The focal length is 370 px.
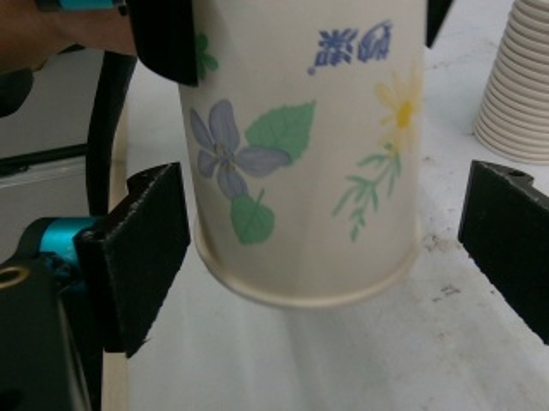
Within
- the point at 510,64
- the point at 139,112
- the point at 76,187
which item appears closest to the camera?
the point at 510,64

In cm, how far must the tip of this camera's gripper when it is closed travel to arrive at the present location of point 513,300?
5.2

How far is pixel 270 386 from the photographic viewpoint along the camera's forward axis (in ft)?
0.539

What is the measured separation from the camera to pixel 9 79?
12.70 inches

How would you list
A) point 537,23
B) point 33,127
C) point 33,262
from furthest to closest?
point 33,127, point 537,23, point 33,262

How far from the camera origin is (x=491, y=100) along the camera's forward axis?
0.819ft

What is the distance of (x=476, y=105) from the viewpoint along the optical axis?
30.3 centimetres

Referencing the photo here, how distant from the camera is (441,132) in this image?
0.281m

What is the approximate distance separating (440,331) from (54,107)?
1.897 meters

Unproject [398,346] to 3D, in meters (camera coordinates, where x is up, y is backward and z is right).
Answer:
(-0.066, -0.169, 0.058)

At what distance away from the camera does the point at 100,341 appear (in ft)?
0.254

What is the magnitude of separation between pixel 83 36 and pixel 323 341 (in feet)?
0.630

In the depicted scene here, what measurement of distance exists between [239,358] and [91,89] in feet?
6.208

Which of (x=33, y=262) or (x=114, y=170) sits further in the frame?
(x=114, y=170)

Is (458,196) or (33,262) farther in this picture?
(458,196)

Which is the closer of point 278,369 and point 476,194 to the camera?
point 476,194

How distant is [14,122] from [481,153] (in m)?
1.853

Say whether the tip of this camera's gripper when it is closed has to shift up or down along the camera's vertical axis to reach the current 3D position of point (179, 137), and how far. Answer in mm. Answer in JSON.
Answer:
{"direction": "up", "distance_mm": 61}

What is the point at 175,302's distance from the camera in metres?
0.200

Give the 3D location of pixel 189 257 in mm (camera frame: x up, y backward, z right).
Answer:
(-31, -220, -49)

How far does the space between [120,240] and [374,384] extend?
0.433 ft

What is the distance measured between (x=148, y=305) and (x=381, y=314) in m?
0.129

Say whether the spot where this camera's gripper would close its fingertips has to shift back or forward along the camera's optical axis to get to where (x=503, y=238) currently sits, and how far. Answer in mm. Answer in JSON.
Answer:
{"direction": "back", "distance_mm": 25}

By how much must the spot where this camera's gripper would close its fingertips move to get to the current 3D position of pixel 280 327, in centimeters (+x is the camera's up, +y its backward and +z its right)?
(-5.4, -7.1, -1.2)

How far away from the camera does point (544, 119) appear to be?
22.6 centimetres

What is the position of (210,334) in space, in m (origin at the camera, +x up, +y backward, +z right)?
(-0.064, -0.185, -0.031)

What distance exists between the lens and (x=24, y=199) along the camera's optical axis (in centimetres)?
129.5
